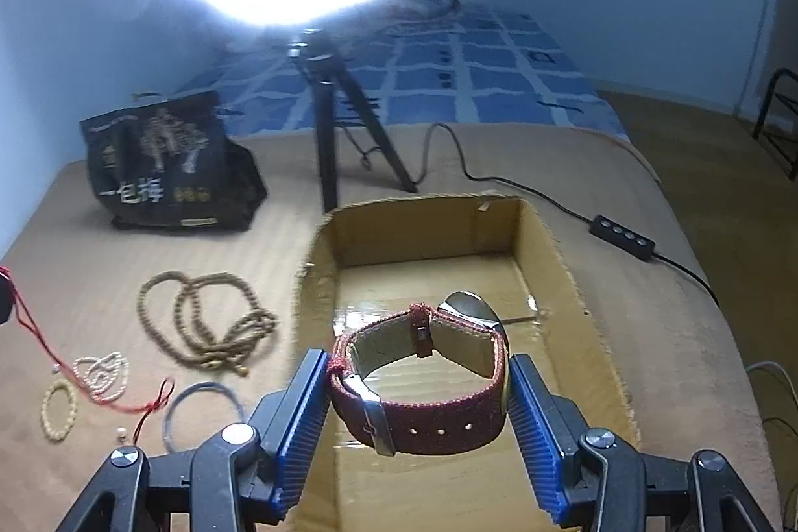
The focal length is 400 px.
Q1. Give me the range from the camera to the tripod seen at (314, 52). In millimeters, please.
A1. 315 mm

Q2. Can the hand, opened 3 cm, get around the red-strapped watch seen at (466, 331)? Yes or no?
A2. no

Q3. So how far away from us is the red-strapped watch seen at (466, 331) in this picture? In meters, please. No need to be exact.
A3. 0.12 m

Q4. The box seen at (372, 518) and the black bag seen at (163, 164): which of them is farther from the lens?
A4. the black bag

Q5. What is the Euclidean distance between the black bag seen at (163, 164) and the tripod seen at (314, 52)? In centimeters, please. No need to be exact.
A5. 21 cm

